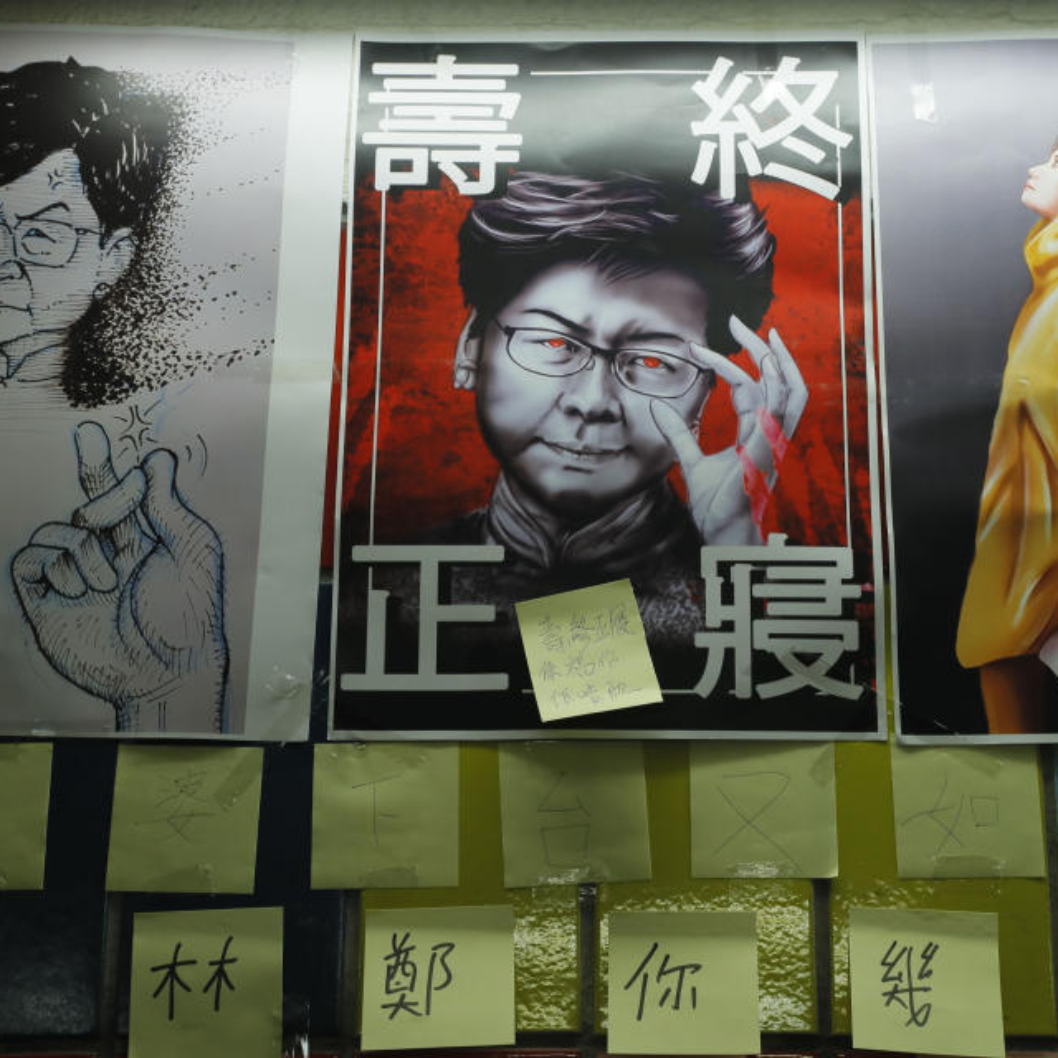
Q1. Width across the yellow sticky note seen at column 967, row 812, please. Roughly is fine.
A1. approx. 8 centimetres

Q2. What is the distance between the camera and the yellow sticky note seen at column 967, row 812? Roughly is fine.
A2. approx. 68 centimetres

